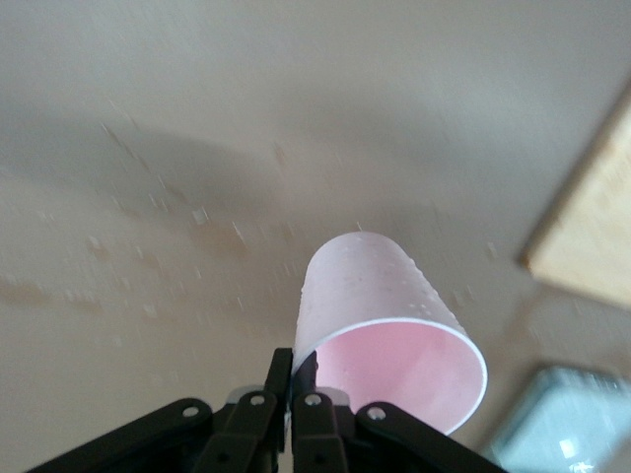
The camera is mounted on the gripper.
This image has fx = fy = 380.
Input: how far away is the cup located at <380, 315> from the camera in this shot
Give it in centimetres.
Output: 12.6 cm or so.
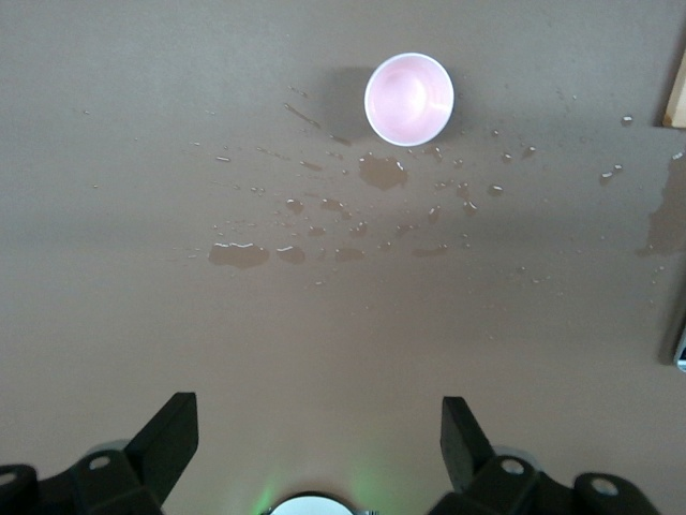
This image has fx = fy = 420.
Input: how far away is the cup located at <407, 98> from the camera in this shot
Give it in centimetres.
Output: 43.3 cm or so.
